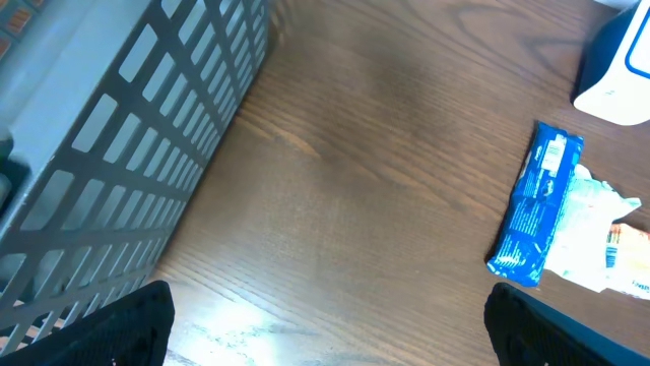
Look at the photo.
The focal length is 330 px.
side offset from the jaws to the blue packet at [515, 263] (mm):
209 to the right
the blue packet distance from viewpoint (mm):
363
